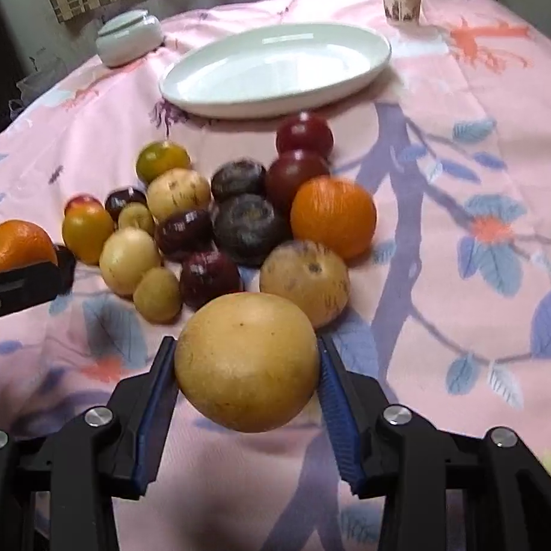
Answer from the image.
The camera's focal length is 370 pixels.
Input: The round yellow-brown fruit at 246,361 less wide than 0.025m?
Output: Nope
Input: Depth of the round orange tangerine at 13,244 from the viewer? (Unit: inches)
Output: 5.7
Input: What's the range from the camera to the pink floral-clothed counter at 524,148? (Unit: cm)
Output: 21.5
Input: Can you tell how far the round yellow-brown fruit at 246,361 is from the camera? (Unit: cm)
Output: 9.4
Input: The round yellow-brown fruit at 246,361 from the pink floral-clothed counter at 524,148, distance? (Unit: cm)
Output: 26.5
